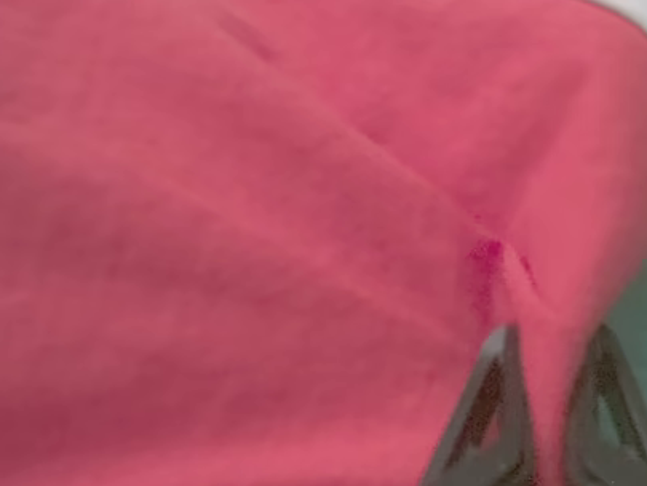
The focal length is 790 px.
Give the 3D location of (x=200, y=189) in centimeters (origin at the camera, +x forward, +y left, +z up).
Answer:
(11.1, 1.5, 0.7)

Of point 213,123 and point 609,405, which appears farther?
point 213,123

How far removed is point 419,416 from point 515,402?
1.8cm

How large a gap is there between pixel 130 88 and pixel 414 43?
40 mm

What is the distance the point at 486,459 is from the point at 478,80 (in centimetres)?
5.9

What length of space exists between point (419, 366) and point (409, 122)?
37 millimetres

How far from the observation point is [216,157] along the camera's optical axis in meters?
0.113

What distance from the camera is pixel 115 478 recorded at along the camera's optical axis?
3.88 inches

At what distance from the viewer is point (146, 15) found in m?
0.123

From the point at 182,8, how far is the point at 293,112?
0.024m

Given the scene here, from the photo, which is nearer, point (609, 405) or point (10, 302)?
point (609, 405)

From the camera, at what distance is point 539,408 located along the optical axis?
0.084 m

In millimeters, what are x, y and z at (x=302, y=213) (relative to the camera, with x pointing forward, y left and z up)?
(110, 2, 4)

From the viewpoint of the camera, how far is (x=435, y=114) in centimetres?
11.4

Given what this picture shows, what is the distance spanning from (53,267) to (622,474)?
7.3 centimetres

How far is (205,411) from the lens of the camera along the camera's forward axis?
0.330ft

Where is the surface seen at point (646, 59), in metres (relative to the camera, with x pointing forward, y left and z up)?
(0.102, -0.043, 0.026)

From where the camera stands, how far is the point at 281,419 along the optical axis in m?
0.099

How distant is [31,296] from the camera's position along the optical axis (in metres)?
0.106

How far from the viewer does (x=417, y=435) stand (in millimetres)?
95
